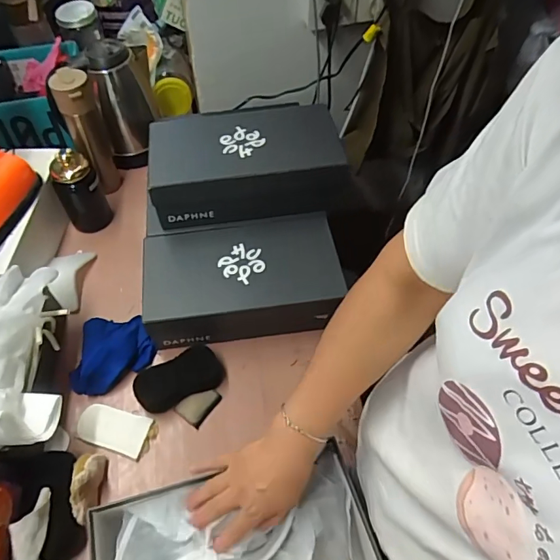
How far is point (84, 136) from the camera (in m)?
0.802
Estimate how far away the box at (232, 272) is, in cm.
70.9
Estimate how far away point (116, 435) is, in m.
0.631
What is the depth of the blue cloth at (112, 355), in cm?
68.8
